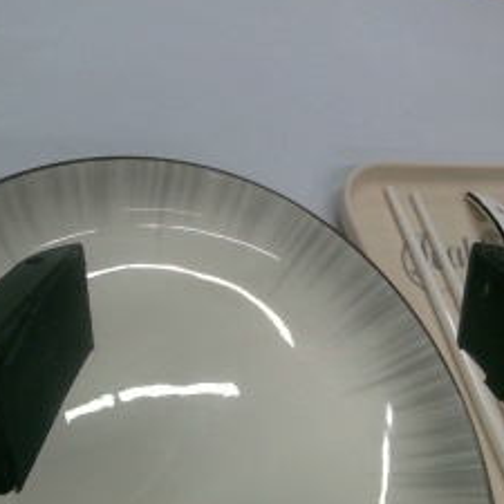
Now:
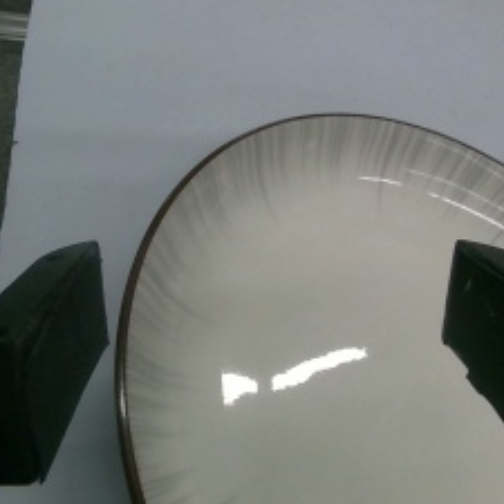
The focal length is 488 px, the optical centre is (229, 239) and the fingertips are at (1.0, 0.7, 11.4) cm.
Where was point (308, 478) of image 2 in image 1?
out of view
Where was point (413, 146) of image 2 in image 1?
[189, 185]
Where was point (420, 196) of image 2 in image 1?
[204, 237]
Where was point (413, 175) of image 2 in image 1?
[194, 217]
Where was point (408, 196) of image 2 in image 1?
[191, 238]
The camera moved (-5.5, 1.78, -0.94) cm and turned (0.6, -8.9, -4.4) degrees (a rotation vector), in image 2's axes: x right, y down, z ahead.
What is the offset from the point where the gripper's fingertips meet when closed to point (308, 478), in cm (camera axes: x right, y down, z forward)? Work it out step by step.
In image 1: out of view, so can't triangulate
Depth by eye ≈ 13.9 cm
Right of the camera = (x - centre x) · depth / focal length = (308 - 229) · 13.9 / 488 = 2.3 cm
Down from the camera = (y - centre y) · depth / focal length = (478 - 239) · 13.9 / 488 = 6.8 cm
From the fingertips = (right, down, depth) - fingertips = (2.3, 6.8, 13.9) - (1.0, 0.7, 11.4) = (1.3, 6.1, 2.5) cm
Between the fingers? no
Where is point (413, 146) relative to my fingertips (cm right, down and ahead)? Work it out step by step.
In image 1: (189, 185)
Lens distortion: small
Without the rotation = (189, 185) rotated by (-0.6, 8.9, 4.4) degrees = (269, 190)
Disparity in x = 269 - 413 = -144 px
Pixels from centre = 269 - 229 = 40 px
Depth = (focal length · move right - pixels from centre · move ahead) / disparity = (488 · (-5.5) - 40 · (-0.94)) / (-144) = (-2684 - (-37.6)) / (-144) = -2646.4 / (-144) = 18.4 cm
Right of the camera = (x - centre x) · depth / focal length = (413 - 229) · 18.4 / 488 = 6.9 cm
Down from the camera = (y - centre y) · depth / focal length = (146 - 239) · 18.4 / 488 = -3.5 cm
From the fingertips = (right, down, depth) - fingertips = (6.9, -3.5, 18.4) - (1.0, 0.7, 11.4) = (5.9, -4.2, 7.0) cm
Between the fingers? no
